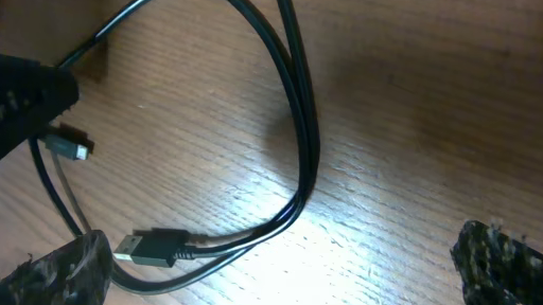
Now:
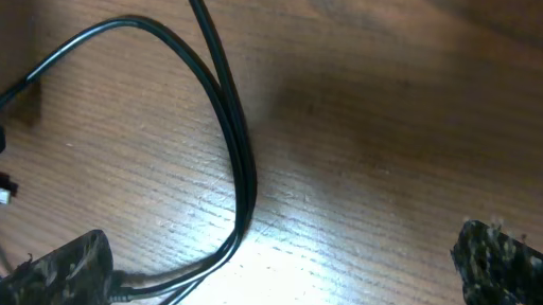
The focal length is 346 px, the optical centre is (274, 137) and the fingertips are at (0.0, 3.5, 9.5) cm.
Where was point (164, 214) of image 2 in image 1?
[230, 180]
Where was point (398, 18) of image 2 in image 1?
out of view
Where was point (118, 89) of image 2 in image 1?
[188, 53]
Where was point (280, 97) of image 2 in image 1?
[356, 66]
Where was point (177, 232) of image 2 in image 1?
[242, 199]
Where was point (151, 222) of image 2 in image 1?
[216, 188]
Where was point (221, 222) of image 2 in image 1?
[286, 193]
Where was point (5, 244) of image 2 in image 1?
[82, 195]
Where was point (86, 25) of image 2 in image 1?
out of view
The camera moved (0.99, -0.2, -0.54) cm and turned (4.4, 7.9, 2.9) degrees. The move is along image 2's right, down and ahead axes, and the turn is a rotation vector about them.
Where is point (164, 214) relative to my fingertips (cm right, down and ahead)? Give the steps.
Match in image 1: (230, 180)
Lens distortion: small
Without the rotation = (230, 180) rotated by (-4.4, -7.9, -2.9) degrees = (182, 212)
Disparity in x = 182 - 164 = 18 px
Pixels from centre = 182 - 274 = -92 px
Depth = (focal length * move right - pixels from centre * move ahead) / disparity = (346 * 0.99 - (-92) * (-0.54)) / 18 = (342.54 - 49.68) / 18 = 292.86 / 18 = 16.3 cm
Right of the camera = (x - centre x) * depth / focal length = (164 - 274) * 16.3 / 346 = -5.2 cm
Down from the camera = (y - centre y) * depth / focal length = (214 - 137) * 16.3 / 346 = 3.6 cm
From the fingertips = (right, down, depth) - fingertips = (-5.2, 3.6, 16.3) - (0.0, 3.5, 9.5) = (-5.2, 0.1, 6.8) cm
Between the fingers? no
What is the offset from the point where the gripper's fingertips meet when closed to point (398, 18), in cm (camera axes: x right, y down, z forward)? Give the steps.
Match in image 1: out of view, so can't triangulate
Estimated depth ≈ 13.5 cm
Right of the camera = (x - centre x) * depth / focal length = (398 - 274) * 13.5 / 346 = 4.8 cm
Down from the camera = (y - centre y) * depth / focal length = (18 - 137) * 13.5 / 346 = -4.6 cm
From the fingertips = (right, down, depth) - fingertips = (4.8, -4.6, 13.5) - (0.0, 3.5, 9.5) = (4.8, -8.1, 4.0) cm
Between the fingers? no
